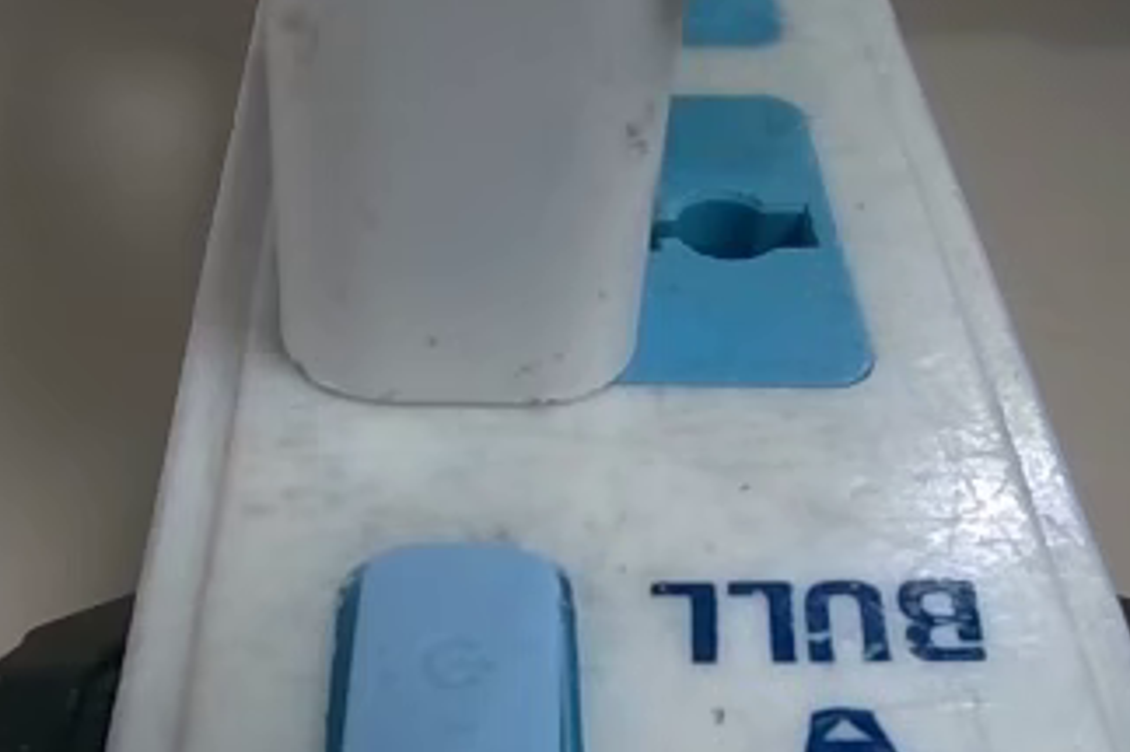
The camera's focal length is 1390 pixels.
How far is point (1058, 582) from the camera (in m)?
0.079
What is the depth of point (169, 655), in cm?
7.5
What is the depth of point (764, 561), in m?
0.079
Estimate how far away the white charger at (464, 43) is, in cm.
7.6
